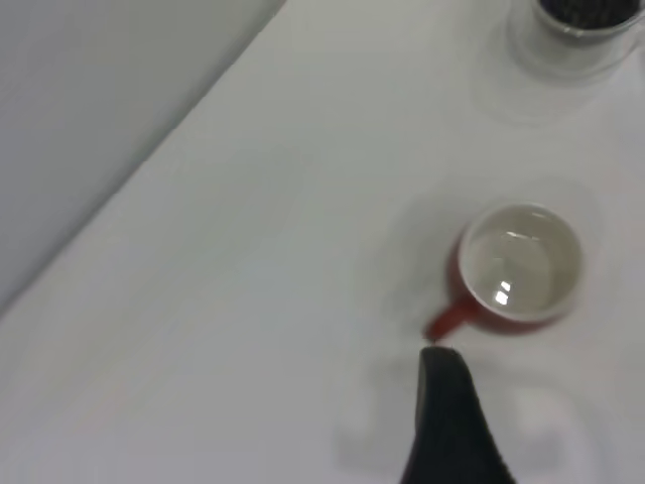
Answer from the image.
[INFO] the spot at (380, 86) camera distance: 22 inches
[INFO] the spot at (334, 194) depth estimate: 21 inches
[INFO] camera-to-spot at (555, 48) distance: 20 inches
[INFO] estimated depth of the spot at (485, 209): 20 inches
[INFO] the spot at (551, 24) camera range: 19 inches
[INFO] the spot at (329, 226) to the spot at (555, 48) straight line: 9 inches
[INFO] the spot at (329, 226) distance from viewpoint: 21 inches
[INFO] camera-to-spot at (108, 288) distance: 22 inches
